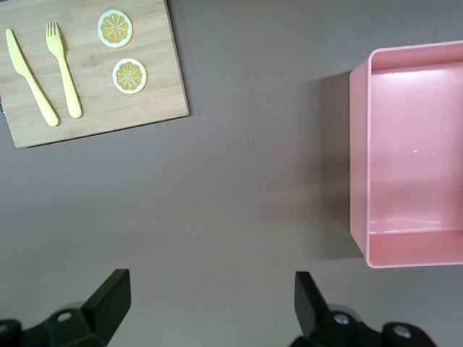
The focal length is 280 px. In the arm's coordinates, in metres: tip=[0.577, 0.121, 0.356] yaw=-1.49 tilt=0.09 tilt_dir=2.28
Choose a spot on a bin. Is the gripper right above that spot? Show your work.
Bin: at (359, 166)
Spot straight below the gripper: (239, 174)
Gap right in the image: about 0.193 m
Gap up in the image: about 0.021 m
Image right, in the arm's axes = (cos(yaw), sin(yaw)) = (cos(-1.49), sin(-1.49)) = (0.081, -0.997)
Image up, in the arm's axes = (-sin(yaw), cos(yaw)) = (0.997, 0.081)
Move = gap right * image right + gap up * image up = 0.193 * (0.081, -0.997) + 0.021 * (0.997, 0.081) = (0.037, -0.191) m
New position = tip + move = (0.577, 0.121) + (0.037, -0.191) = (0.614, -0.070) m
Distance to move = sqrt(0.037^2 + (-0.191)^2) = 0.195 m
Lined up (within 0.02 m)? 0.195 >= 0.02, so no
